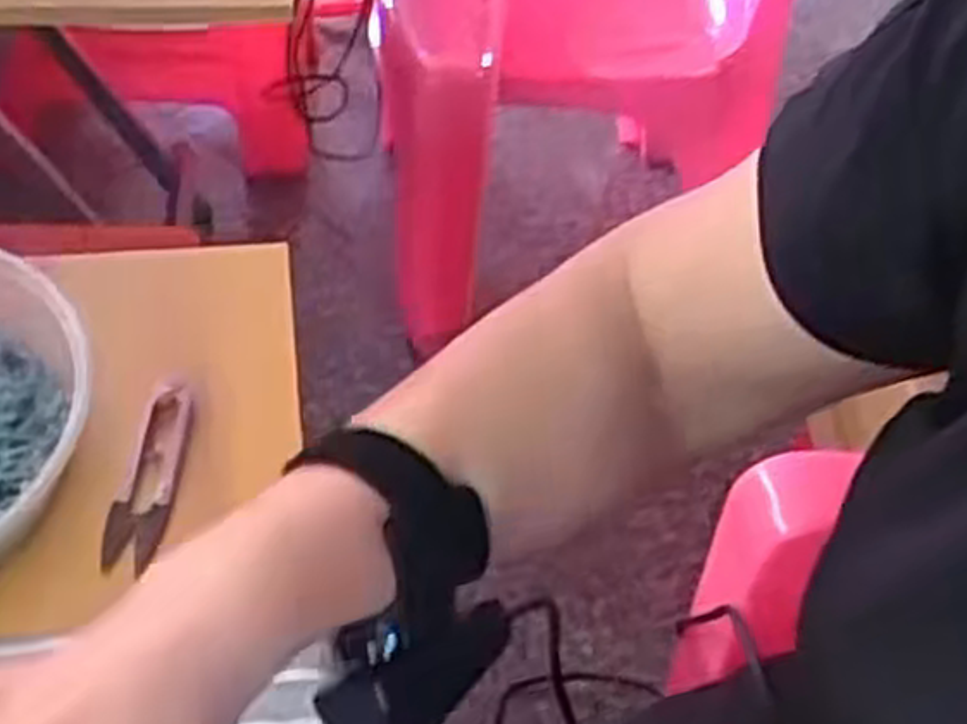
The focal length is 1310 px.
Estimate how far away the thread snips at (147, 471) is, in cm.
54.8
